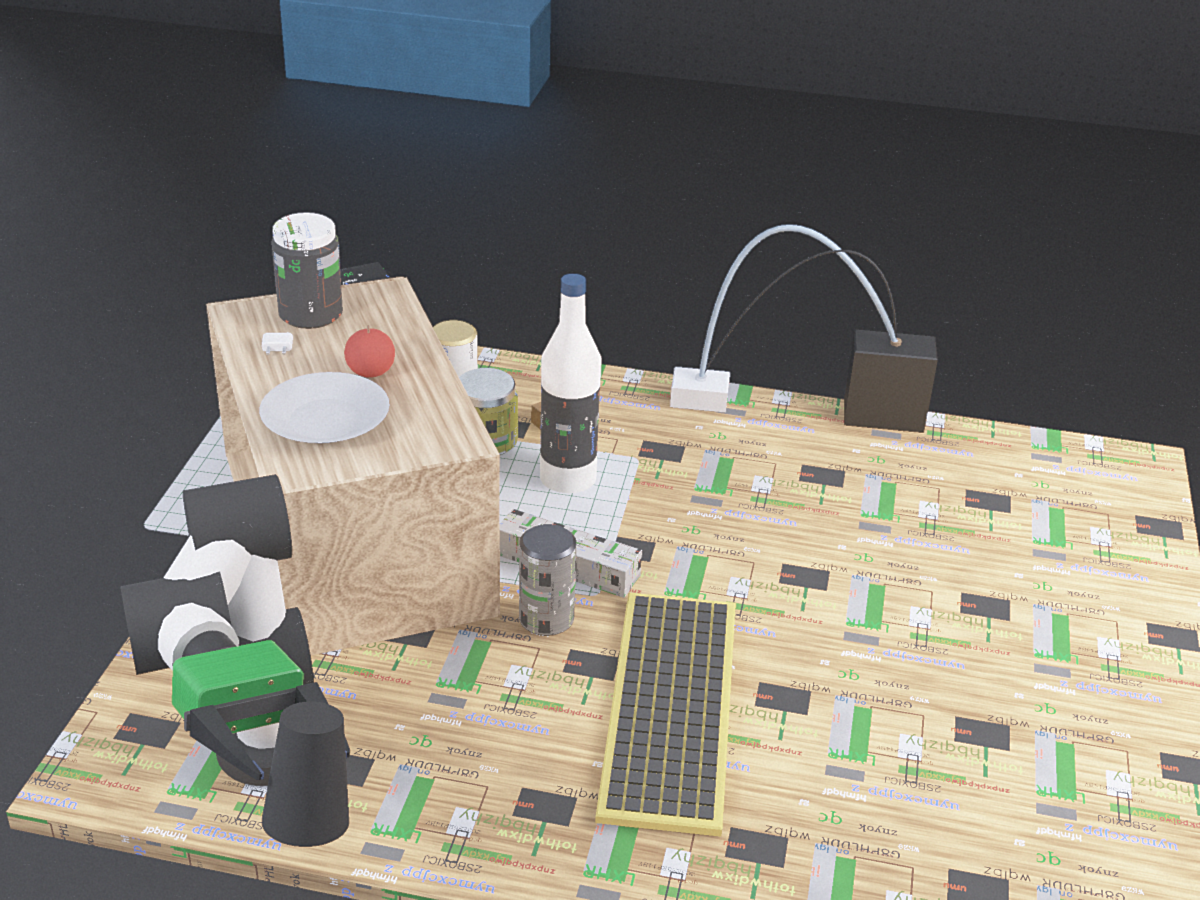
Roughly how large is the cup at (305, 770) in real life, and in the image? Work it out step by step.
Real span ≈ 11.8 cm
Opposite edges: (305, 702), (305, 846)
Span in the image = 846 - 702 = 144 px
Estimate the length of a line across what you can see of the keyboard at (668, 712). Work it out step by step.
Real span ≈ 12.9 cm
Opposite edges: (612, 707), (728, 719)
Span in the image = sqrt((728 - 612)^2 + (719 - 707)^2) = 117 px
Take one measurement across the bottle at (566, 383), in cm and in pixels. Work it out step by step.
Real span ≈ 7.4 cm
Opposite edges: (541, 383), (599, 383)
Span in the image = 599 - 541 = 58 px
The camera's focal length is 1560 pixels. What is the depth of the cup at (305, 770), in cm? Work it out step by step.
Depth = focal length * real span / span in the image = 1560 * 11.8 / 144 = 127.8 cm
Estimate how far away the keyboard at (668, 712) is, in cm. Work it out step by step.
Depth = focal length * real span / span in the image = 1560 * 12.9 / 117 = 172.0 cm
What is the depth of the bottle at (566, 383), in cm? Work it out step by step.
Depth = focal length * real span / span in the image = 1560 * 7.4 / 58 = 199.0 cm
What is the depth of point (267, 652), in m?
1.440
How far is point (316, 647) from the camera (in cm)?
180.0
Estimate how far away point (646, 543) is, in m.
1.997
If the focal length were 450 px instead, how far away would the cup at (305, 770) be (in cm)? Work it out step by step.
Depth = focal length * real span / span in the image = 450 * 11.8 / 144 = 36.9 cm
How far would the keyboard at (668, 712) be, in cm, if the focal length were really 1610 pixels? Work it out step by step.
Depth = focal length * real span / span in the image = 1610 * 12.9 / 117 = 177.5 cm
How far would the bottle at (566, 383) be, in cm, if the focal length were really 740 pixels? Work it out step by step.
Depth = focal length * real span / span in the image = 740 * 7.4 / 58 = 94.4 cm
